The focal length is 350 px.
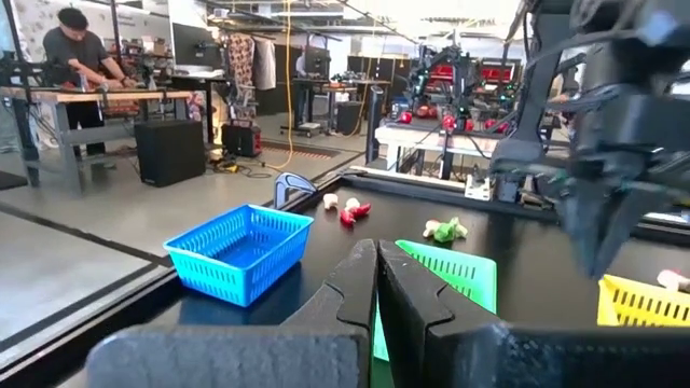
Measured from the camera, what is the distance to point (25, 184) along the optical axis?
308.8 cm

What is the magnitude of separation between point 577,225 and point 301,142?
15.520 feet

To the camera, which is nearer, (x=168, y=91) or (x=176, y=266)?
(x=176, y=266)

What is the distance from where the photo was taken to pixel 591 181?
27.3cm

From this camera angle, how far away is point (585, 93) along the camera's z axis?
0.29 m

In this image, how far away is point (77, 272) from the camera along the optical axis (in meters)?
1.87

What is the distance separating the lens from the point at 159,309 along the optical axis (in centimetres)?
35.6

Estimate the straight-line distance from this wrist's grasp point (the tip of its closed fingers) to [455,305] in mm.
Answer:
46

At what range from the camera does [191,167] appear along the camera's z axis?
3.54 metres

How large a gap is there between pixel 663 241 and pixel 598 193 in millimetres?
487

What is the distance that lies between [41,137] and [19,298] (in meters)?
2.30

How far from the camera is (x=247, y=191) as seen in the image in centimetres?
327.9

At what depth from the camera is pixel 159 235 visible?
233.9 cm

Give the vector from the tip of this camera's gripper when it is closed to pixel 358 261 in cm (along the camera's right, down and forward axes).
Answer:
(-0.7, -0.3, -2.4)

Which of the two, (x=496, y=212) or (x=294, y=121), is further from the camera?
(x=294, y=121)

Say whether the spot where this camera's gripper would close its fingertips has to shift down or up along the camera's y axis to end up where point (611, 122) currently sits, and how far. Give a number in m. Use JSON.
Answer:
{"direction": "up", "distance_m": 0.075}

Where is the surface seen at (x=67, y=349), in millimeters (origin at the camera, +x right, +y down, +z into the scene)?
(-234, 127, 288)

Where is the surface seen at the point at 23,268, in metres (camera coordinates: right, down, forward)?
(-1.759, 0.389, 1.874)

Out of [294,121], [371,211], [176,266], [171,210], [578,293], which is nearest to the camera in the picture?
[176,266]

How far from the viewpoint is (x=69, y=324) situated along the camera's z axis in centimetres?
30.3

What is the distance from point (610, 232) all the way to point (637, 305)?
15.1cm

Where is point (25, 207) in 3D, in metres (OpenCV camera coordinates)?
(-2.451, 0.078, 2.628)

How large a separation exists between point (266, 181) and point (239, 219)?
318.5 centimetres

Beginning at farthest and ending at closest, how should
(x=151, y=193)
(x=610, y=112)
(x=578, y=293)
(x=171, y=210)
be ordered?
1. (x=151, y=193)
2. (x=171, y=210)
3. (x=578, y=293)
4. (x=610, y=112)

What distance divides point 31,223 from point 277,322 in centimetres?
293.1

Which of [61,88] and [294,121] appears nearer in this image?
[61,88]

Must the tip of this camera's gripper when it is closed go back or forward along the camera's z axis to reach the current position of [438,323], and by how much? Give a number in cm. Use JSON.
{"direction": "back", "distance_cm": 5.1}
